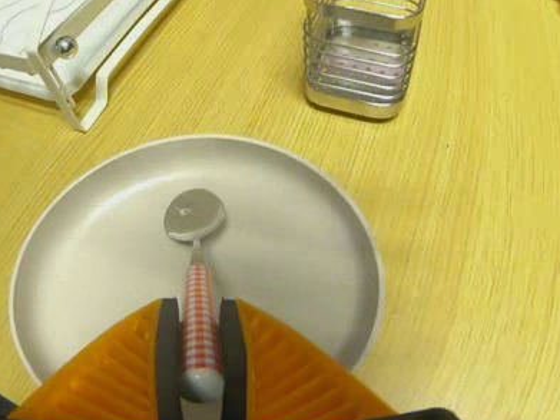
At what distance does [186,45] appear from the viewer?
0.36 m

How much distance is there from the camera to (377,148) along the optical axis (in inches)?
11.73

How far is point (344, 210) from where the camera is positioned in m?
0.25

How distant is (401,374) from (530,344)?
7.5 centimetres

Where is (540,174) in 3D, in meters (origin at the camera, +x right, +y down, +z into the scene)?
(0.173, -0.017, 0.276)

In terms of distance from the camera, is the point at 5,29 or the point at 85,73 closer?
the point at 85,73

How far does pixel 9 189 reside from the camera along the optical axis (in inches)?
12.01

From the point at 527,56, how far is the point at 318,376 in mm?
346

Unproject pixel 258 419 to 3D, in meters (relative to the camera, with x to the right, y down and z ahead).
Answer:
(-0.003, 0.052, 0.091)

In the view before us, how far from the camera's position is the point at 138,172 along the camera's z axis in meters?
0.29

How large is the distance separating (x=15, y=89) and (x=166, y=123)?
0.14m

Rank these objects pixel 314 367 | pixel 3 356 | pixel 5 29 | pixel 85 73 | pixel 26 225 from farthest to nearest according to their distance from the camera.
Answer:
pixel 5 29 → pixel 85 73 → pixel 26 225 → pixel 3 356 → pixel 314 367

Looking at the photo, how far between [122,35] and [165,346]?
32.7cm

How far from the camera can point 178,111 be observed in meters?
0.33

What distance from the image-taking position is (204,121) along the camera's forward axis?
322 millimetres

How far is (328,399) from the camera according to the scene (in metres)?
0.10

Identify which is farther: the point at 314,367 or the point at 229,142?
the point at 229,142

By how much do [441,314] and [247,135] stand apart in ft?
0.59

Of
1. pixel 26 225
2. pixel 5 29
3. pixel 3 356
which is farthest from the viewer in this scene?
pixel 5 29

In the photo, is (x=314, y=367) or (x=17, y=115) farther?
(x=17, y=115)

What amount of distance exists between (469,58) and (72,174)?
0.32 m

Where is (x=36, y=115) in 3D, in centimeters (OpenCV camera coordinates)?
(-19.9, -8.3, 34.0)

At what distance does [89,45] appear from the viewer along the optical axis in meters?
0.34
